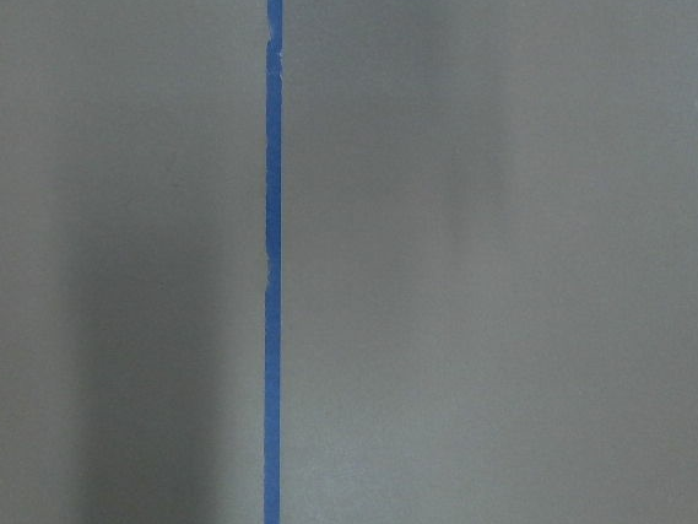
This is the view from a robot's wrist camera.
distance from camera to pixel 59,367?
About 36.6 cm.
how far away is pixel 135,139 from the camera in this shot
About 36.4 cm.
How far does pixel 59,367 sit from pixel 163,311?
About 7.5 cm.
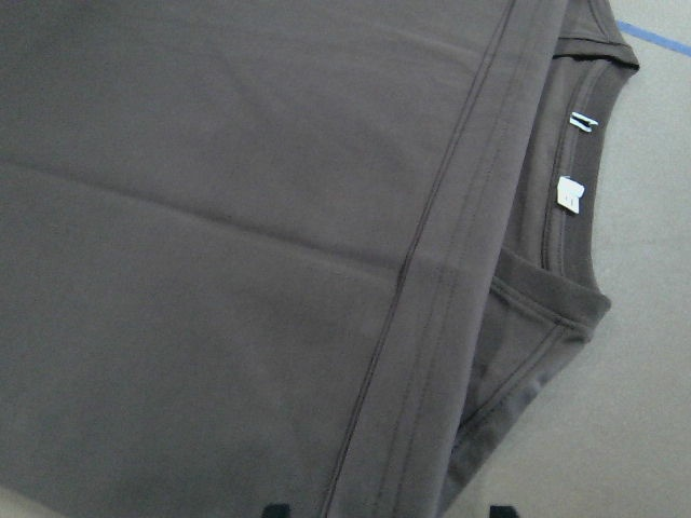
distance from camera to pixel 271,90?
About 26.4 cm.
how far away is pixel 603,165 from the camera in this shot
About 26.8 cm.
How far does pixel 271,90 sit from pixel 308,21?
About 6.1 cm.
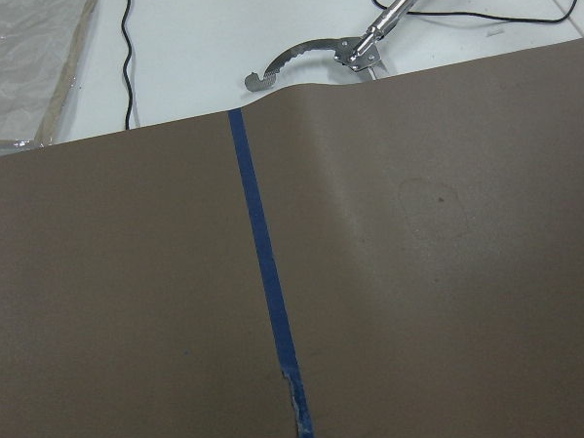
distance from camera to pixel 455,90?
About 34.6 cm.
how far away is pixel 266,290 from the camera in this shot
About 27.6 cm.
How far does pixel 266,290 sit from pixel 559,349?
About 16.8 cm.
